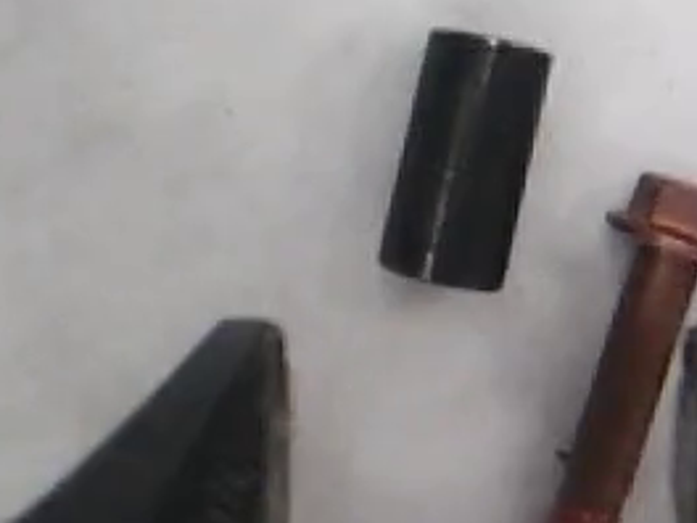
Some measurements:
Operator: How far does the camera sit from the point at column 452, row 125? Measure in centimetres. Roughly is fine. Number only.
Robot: 19
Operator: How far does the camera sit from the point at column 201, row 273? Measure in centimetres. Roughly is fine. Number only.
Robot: 20
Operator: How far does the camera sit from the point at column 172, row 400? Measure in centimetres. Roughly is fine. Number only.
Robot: 10
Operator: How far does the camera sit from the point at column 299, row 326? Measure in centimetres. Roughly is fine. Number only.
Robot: 20
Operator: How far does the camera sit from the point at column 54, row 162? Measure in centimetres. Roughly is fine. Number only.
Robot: 19
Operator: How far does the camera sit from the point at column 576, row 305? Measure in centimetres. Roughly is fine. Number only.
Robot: 21
